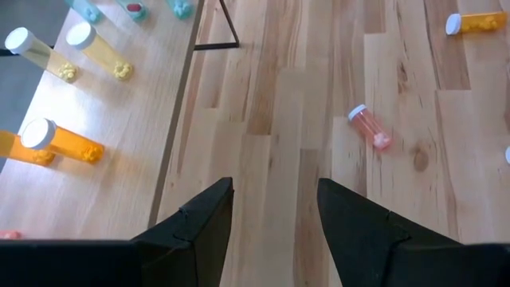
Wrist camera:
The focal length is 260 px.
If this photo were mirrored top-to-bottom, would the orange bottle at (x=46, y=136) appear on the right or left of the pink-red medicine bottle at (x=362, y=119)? Left
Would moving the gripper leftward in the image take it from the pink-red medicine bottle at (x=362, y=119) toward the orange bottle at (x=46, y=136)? Yes
